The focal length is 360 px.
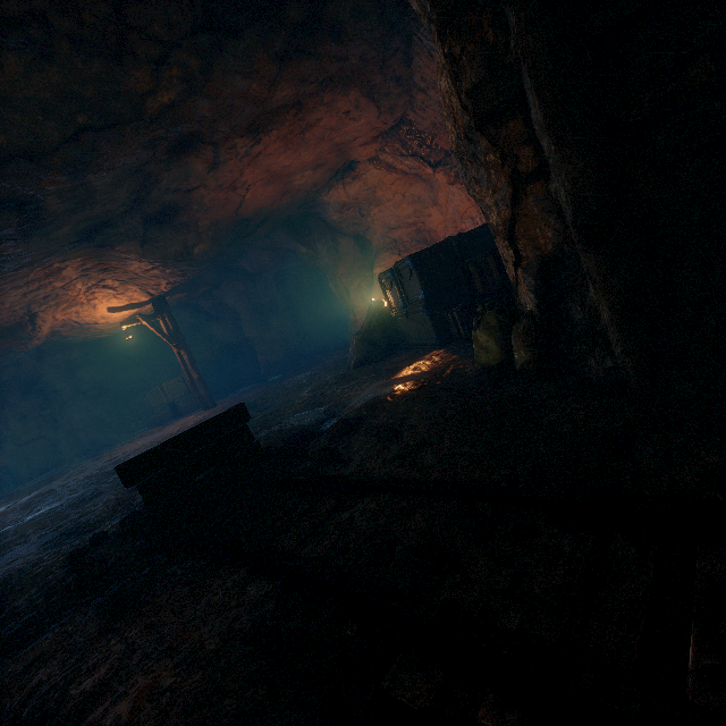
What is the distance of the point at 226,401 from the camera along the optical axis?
15367 millimetres

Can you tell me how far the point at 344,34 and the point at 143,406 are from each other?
766 inches

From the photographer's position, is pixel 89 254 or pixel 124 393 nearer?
pixel 89 254

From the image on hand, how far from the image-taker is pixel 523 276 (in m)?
3.14

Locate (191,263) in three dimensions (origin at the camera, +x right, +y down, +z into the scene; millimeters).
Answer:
(-5404, -3121, 11414)

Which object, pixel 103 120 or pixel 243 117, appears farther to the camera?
pixel 243 117

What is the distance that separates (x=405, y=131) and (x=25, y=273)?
1025 cm

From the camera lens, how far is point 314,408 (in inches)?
251

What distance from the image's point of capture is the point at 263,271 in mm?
16312

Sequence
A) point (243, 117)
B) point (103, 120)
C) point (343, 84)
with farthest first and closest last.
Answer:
point (343, 84)
point (243, 117)
point (103, 120)

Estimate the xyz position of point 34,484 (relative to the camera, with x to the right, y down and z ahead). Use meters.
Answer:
(-10.79, 4.01, 11.92)

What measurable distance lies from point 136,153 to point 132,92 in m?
1.27

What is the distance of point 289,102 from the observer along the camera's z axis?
6.19 metres

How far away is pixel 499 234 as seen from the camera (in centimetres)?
335

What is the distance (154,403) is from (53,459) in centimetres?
549

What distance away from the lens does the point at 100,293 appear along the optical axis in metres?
11.8

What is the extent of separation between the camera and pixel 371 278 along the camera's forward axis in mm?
13484

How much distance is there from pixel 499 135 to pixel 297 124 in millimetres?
5672

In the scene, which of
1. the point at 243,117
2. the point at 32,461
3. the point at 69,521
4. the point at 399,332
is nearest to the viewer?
the point at 69,521

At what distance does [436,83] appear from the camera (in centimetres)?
680

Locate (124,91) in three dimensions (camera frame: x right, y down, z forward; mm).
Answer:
(-3009, -3424, 4574)

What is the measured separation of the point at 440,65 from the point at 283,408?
20.1 feet

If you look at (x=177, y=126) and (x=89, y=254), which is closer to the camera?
(x=177, y=126)
